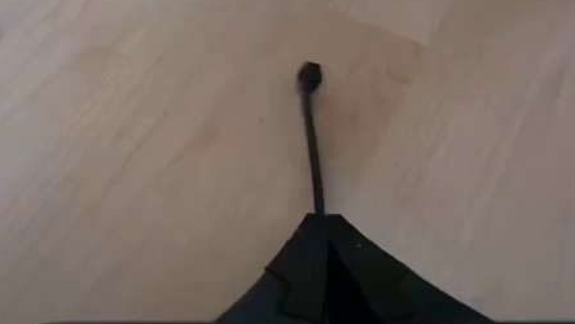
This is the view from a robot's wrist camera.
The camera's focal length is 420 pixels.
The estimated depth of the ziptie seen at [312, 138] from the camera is 109 mm.
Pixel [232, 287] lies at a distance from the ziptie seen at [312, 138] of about 42 mm.
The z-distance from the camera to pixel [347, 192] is 104 mm.
